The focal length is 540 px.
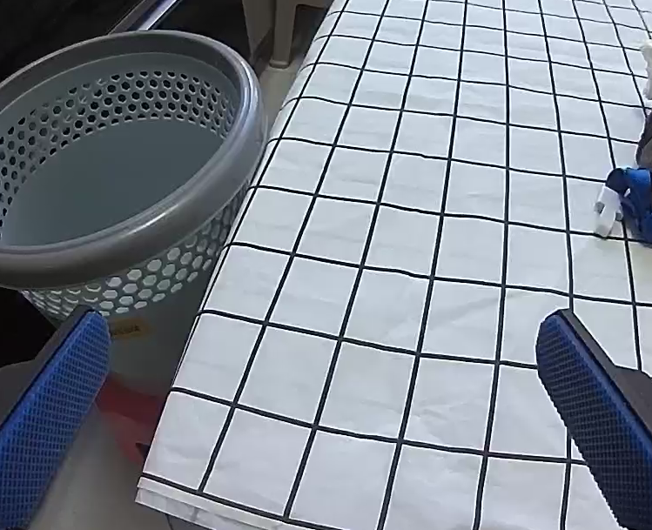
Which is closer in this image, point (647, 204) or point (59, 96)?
point (647, 204)

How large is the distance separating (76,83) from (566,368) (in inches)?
18.75

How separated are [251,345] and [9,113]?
0.326m

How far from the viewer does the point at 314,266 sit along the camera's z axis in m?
0.294

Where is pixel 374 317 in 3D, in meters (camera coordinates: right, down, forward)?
(0.025, 0.027, 0.272)

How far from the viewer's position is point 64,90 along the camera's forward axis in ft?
1.426

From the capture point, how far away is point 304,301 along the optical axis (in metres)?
0.280

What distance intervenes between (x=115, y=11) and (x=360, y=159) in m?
0.443

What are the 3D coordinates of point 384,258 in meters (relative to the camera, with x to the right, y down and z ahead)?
(0.032, -0.004, 0.295)

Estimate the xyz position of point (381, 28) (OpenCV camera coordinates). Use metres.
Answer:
(0.051, -0.211, 0.444)

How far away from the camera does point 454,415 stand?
236 millimetres

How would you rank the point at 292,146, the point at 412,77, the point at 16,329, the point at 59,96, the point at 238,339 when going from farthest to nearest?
the point at 16,329, the point at 59,96, the point at 412,77, the point at 292,146, the point at 238,339

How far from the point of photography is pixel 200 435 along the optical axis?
236 millimetres

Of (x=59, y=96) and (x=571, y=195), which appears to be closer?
(x=571, y=195)

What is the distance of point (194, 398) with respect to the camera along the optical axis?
0.248m

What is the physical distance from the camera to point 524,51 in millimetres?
411

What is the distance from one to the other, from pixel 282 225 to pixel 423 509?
17.8cm

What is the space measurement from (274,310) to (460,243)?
11.0 centimetres

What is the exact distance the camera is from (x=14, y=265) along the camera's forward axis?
0.272 m

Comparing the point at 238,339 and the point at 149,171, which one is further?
the point at 149,171

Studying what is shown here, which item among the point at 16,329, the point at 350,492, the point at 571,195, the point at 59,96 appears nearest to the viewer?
the point at 350,492

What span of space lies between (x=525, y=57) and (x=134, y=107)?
36.5 cm

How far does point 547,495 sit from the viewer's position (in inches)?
8.13
